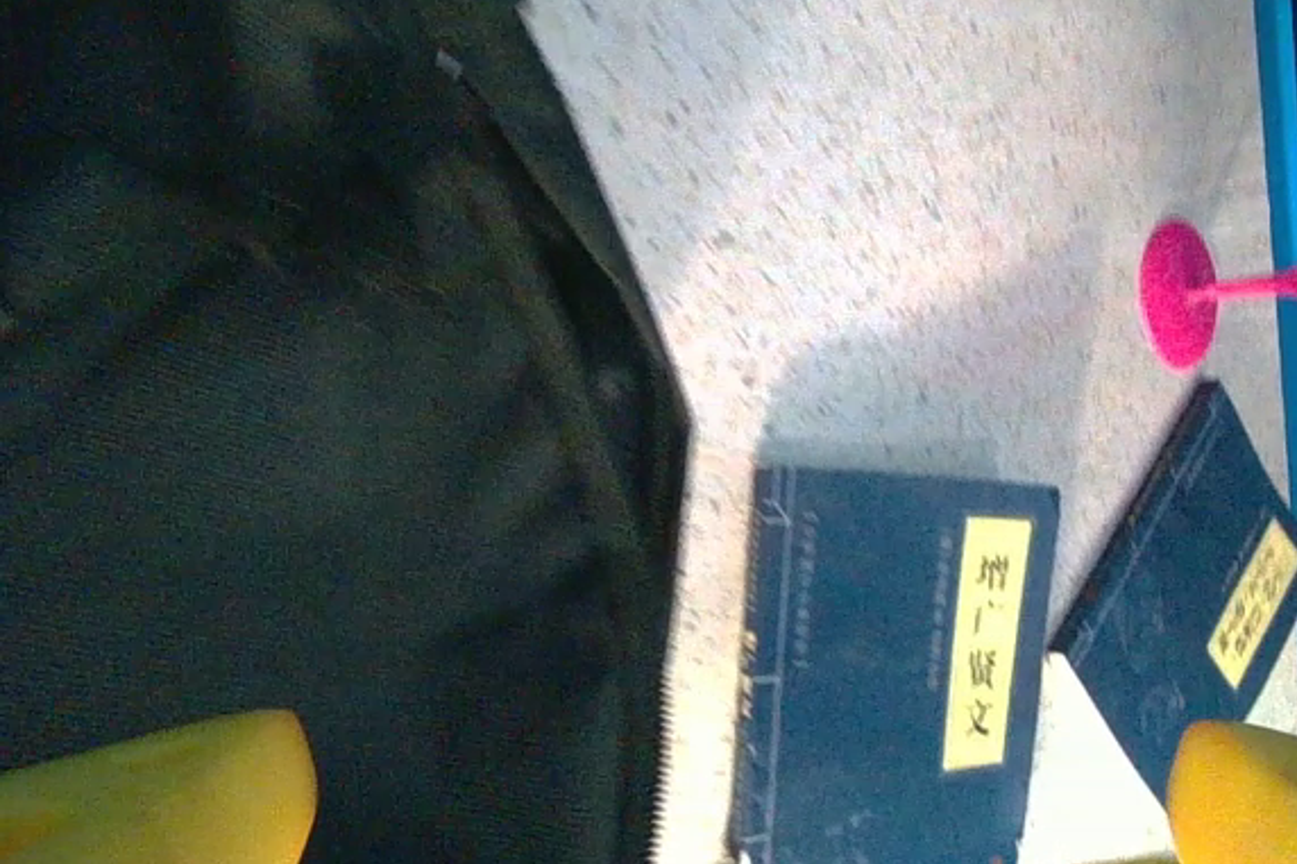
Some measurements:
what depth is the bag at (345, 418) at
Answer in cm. 15.2 cm from the camera.
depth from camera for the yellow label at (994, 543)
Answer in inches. That's 12.9 in.
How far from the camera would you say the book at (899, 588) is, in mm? Roughly 303 mm.
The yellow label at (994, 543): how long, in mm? Roughly 93 mm at its longest.
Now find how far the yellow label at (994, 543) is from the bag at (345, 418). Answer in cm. The distance is about 24.5 cm.
